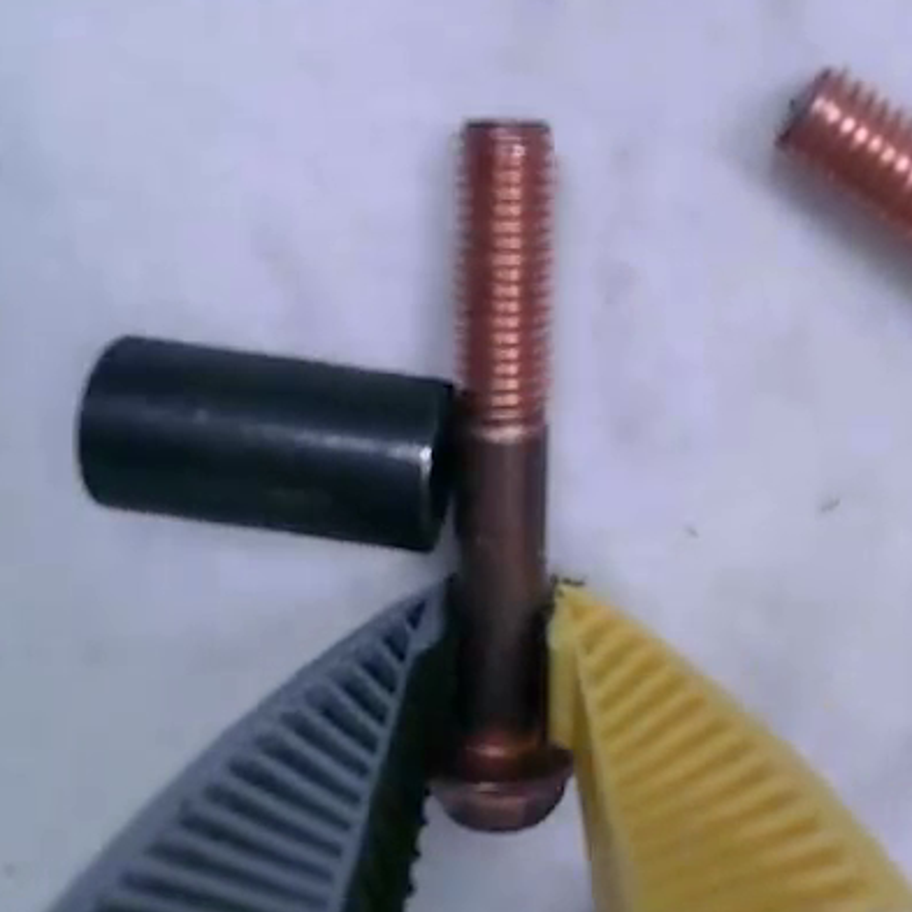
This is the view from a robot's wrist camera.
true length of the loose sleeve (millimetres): 36
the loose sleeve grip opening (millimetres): 18
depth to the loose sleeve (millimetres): 101
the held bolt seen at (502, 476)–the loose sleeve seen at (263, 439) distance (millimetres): 24
